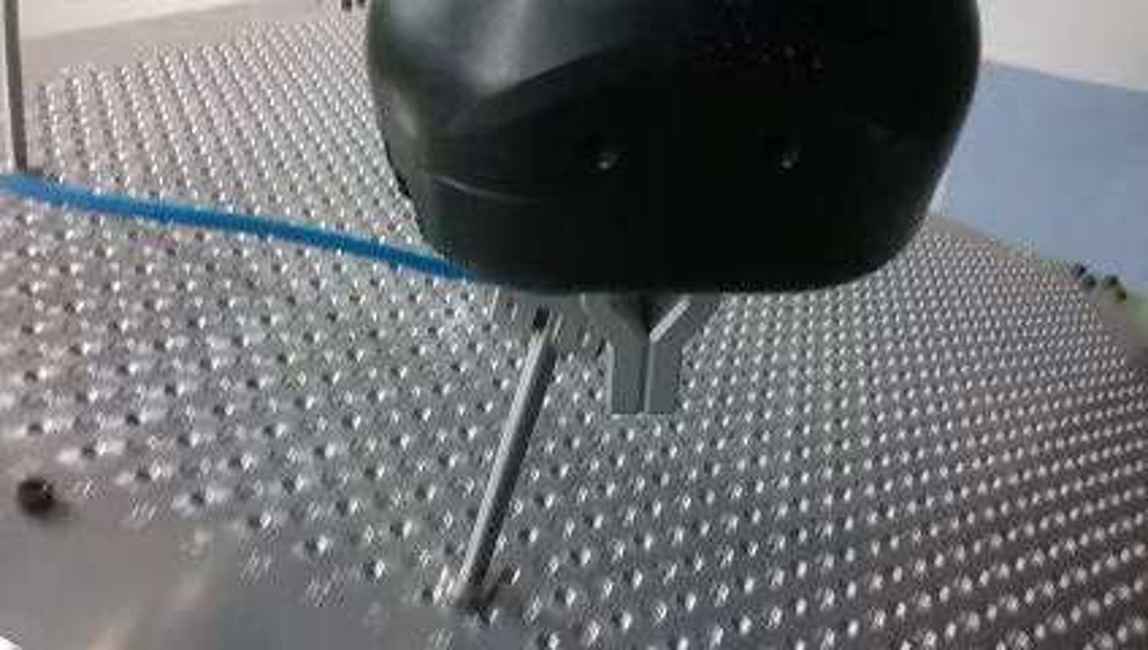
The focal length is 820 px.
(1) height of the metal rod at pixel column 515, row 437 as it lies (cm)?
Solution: 10.4
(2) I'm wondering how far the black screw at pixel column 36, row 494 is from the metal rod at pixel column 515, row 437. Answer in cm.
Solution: 14.5
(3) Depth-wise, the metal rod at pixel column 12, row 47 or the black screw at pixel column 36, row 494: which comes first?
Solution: black screw
